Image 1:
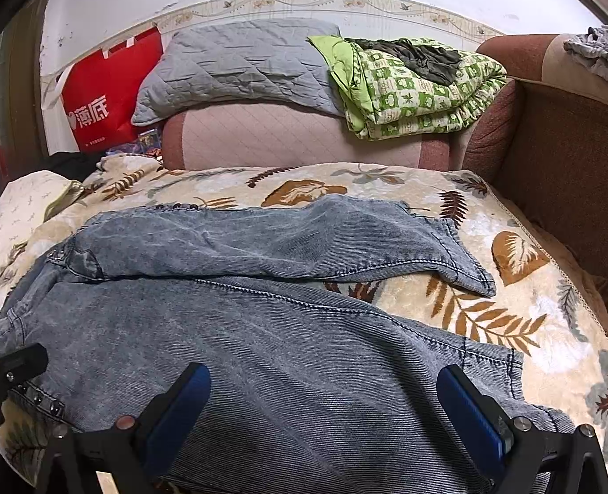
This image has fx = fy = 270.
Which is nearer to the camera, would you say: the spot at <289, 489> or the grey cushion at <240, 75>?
The spot at <289, 489>.
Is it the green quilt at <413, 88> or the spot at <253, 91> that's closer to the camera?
The green quilt at <413, 88>.
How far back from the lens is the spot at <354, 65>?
53.3 centimetres.
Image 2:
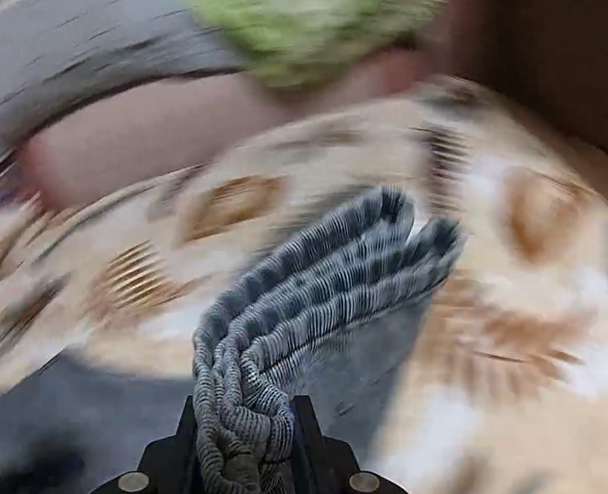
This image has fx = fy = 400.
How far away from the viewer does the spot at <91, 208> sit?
60.4 centimetres.
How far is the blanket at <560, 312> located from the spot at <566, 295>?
1.9 centimetres.
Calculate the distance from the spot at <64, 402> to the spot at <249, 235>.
24.7 centimetres.
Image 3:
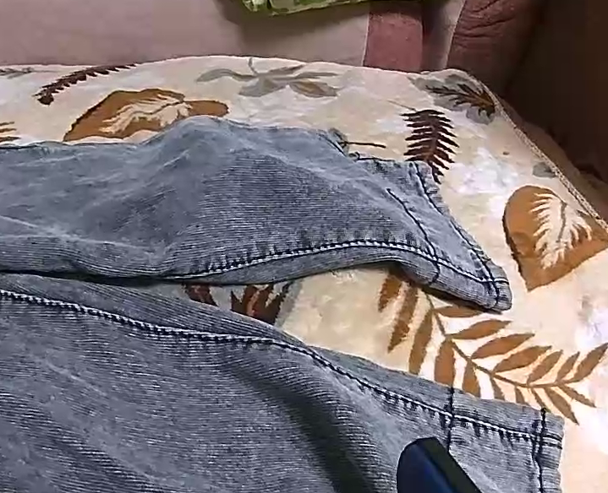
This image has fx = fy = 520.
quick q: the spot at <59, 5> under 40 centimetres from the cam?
No.
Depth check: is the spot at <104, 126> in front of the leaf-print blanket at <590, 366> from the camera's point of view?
No.
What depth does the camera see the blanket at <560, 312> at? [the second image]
25.3 centimetres.
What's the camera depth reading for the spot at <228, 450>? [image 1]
12.8 centimetres.
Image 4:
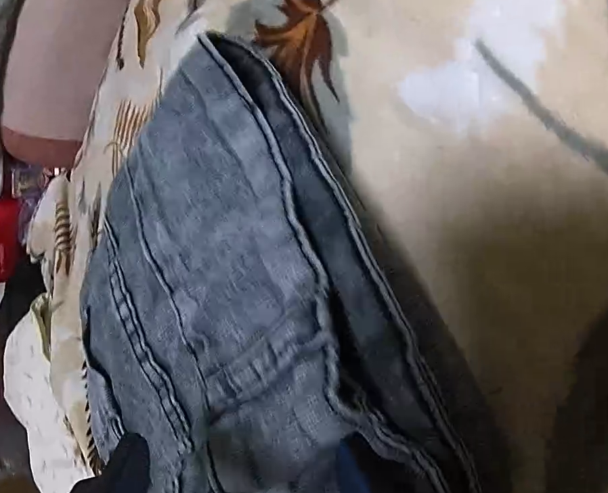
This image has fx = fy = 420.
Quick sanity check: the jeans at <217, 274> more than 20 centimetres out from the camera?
No.
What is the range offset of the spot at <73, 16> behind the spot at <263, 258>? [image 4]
36.4 centimetres.
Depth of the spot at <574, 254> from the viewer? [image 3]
37.2 centimetres.
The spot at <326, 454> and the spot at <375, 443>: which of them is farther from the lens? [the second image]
The spot at <375, 443>.
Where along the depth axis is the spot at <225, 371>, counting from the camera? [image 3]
22.6 centimetres.
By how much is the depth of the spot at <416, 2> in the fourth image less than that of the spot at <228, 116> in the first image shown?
51.4 centimetres.
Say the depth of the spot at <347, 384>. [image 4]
11.1 centimetres.
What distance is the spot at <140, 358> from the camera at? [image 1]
18.4 centimetres.
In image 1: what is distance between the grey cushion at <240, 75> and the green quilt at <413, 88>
40.7 centimetres.
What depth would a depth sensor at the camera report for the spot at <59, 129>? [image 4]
63.2 centimetres.
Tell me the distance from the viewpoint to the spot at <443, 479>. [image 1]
10.5 centimetres.
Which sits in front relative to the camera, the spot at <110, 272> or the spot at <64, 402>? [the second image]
The spot at <64, 402>.
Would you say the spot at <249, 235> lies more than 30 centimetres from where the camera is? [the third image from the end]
Yes.
